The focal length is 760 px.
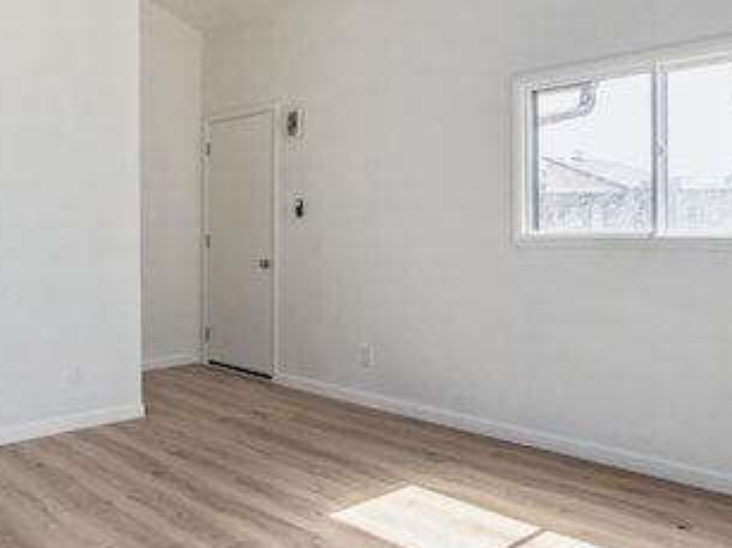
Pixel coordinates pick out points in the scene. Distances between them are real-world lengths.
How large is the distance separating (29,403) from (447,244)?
8.34 feet

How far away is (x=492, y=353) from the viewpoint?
434 centimetres

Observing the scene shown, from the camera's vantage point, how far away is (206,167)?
21.2 ft

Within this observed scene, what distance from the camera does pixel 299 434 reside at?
14.7 ft

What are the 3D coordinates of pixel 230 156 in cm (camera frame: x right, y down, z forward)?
(-110, -98, 618)

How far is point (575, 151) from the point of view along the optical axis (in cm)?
393

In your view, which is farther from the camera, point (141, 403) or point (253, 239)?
point (253, 239)

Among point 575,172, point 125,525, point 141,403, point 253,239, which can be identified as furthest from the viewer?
point 253,239

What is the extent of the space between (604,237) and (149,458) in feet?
8.50

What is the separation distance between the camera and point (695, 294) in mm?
3419

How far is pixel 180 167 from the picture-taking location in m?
6.44

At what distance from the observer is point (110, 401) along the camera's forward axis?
4.76m

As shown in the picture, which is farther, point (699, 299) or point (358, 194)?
point (358, 194)

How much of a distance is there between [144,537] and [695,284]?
2570 mm

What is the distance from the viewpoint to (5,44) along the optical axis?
419cm

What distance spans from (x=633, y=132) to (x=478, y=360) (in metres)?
1.58

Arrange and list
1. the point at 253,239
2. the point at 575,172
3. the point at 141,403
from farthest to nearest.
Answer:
1. the point at 253,239
2. the point at 141,403
3. the point at 575,172

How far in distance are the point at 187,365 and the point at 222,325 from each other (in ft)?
1.60

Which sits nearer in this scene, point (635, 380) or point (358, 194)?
point (635, 380)

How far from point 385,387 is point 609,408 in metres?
1.63

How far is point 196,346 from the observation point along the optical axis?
21.9ft

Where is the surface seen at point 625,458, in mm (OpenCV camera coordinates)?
(1274, 891, 3732)

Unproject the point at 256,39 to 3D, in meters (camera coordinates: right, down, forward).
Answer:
(-0.86, -1.86, 5.87)
